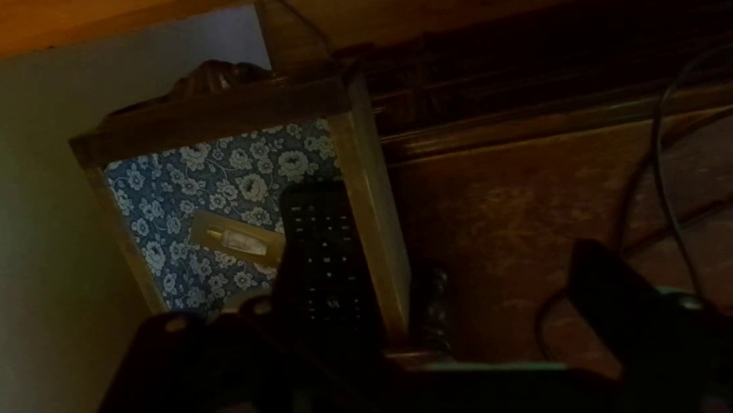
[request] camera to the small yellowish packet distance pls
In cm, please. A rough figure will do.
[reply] ~37 cm
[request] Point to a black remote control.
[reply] (320,240)
